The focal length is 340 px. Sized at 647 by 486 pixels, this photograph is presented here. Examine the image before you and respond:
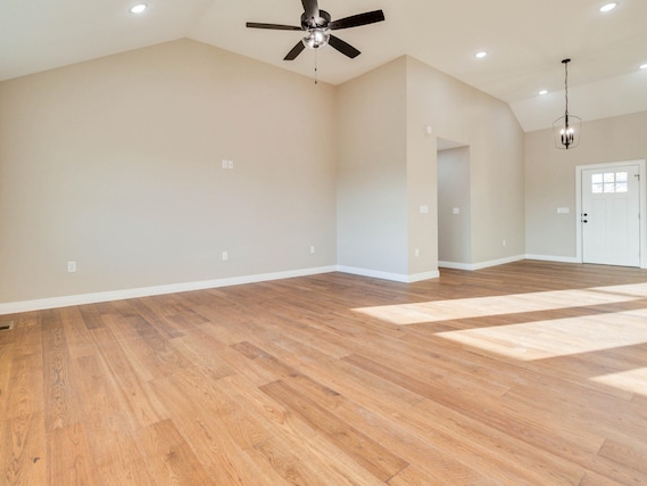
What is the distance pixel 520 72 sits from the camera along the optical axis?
5.94m

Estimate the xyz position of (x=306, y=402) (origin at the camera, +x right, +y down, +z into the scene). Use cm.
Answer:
(-10, 87, 185)

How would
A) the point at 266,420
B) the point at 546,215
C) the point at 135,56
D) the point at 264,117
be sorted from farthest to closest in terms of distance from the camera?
the point at 546,215 → the point at 264,117 → the point at 135,56 → the point at 266,420

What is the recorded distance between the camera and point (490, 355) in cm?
252

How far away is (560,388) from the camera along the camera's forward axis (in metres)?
2.04

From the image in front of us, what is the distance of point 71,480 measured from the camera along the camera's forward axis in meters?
1.24

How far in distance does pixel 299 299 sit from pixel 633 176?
23.1 feet

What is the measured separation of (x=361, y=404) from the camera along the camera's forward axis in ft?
6.02

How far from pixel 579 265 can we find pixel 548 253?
0.82m

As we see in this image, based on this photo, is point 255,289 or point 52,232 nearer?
point 52,232

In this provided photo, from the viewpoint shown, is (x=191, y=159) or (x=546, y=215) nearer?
(x=191, y=159)

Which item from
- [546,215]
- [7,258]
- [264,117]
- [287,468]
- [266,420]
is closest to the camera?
[287,468]

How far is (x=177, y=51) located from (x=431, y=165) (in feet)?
13.6

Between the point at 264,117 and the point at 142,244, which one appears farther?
the point at 264,117

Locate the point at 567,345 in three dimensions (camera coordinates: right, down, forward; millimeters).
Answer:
(1890, 794, 2715)

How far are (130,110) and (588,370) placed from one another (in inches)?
208

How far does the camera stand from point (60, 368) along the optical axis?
7.38 feet

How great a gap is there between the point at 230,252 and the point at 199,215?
72 centimetres

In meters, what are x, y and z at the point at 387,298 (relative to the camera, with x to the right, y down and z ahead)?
(0.79, 0.70, 4.30)

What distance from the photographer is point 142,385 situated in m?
2.01

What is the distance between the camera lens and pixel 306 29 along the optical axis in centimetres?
304

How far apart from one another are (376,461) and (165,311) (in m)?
3.04

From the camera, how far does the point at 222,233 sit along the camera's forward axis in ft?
16.5
